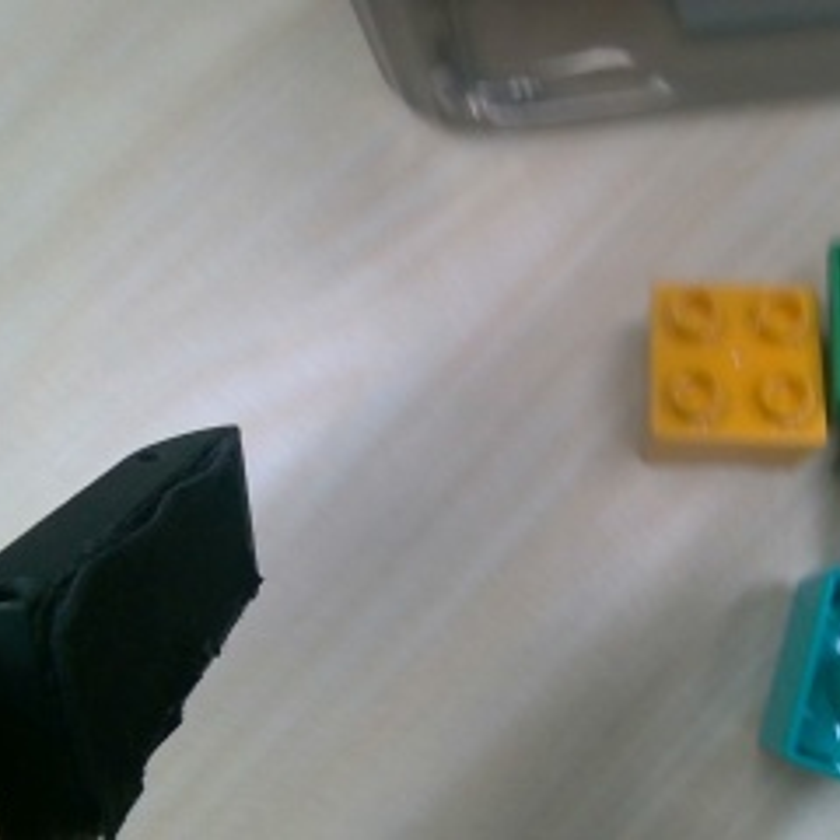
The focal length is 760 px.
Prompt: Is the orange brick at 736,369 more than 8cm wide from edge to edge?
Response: No

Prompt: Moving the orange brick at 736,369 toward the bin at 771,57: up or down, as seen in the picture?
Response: Up

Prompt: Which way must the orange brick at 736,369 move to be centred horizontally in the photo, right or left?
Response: Left

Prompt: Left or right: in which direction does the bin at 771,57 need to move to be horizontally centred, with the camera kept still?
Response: Left

